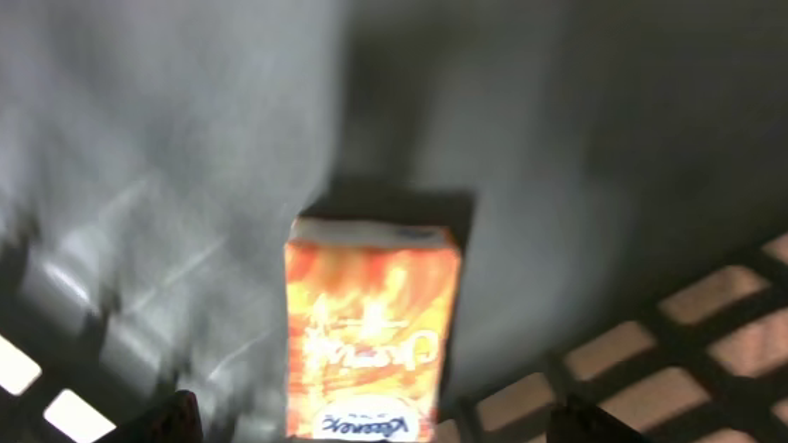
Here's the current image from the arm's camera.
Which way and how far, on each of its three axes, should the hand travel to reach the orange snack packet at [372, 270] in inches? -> Reaching the orange snack packet means the fingers travel 0.0 inches to the right, 0.3 inches up and 1.9 inches forward.
